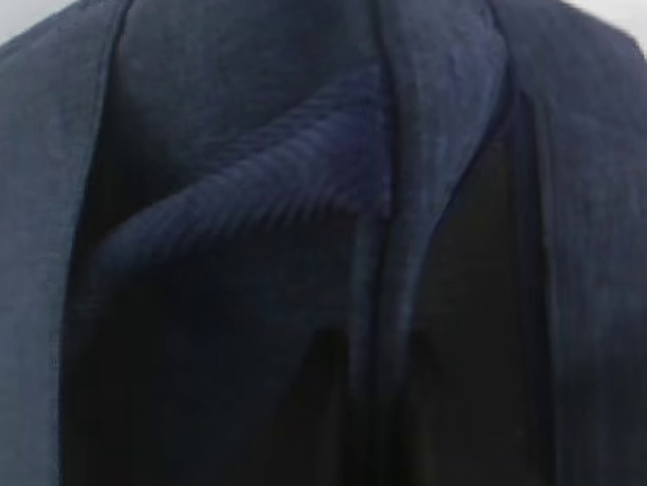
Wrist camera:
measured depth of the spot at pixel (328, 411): 0.09 m
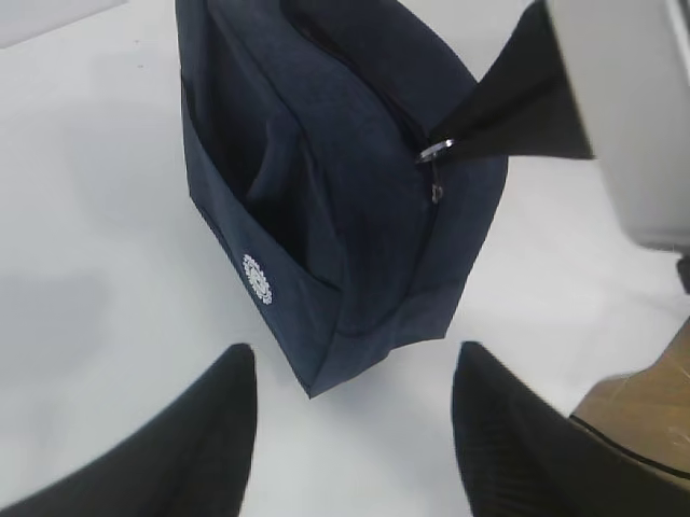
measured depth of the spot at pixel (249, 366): 0.11 m
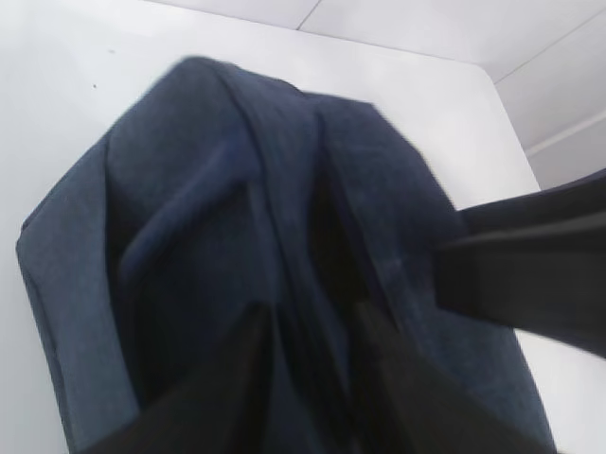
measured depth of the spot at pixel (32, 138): 0.29 m
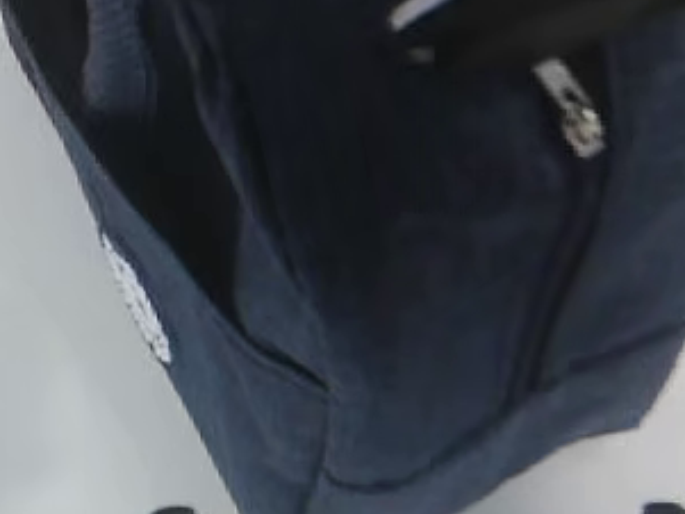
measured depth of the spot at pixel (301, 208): 0.17 m
